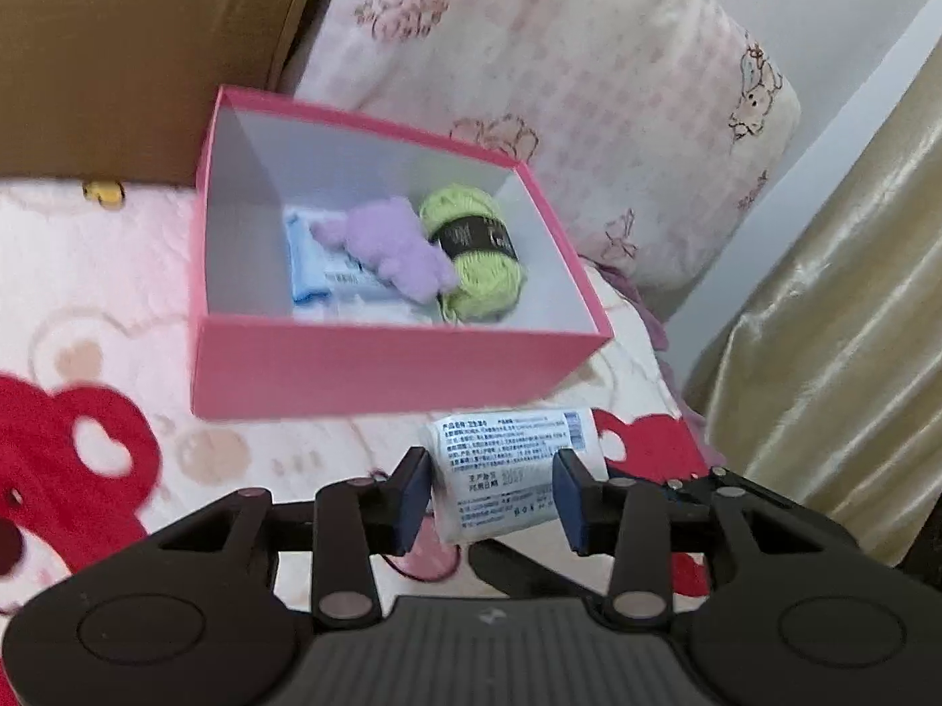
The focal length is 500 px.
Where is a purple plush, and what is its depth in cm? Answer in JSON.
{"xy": [382, 234], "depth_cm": 37.6}
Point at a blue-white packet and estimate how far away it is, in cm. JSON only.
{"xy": [493, 457], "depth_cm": 15.4}
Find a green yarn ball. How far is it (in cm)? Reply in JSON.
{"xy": [490, 288], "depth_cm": 41.2}
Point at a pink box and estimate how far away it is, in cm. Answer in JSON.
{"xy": [274, 152], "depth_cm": 35.0}
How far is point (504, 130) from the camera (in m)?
0.444
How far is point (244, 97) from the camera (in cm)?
29.7
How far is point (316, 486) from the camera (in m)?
0.297
